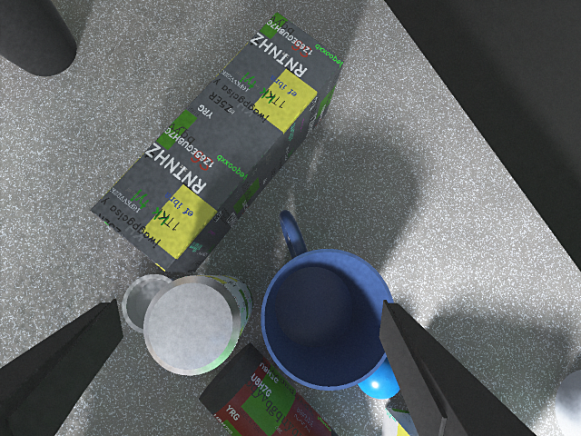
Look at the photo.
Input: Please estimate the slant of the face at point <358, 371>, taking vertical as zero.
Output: 4°
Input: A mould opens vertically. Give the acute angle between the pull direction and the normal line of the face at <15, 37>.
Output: 86°
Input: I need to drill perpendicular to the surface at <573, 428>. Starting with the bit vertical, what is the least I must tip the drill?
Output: 83°
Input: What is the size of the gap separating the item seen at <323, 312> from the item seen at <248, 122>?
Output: 3.3 cm
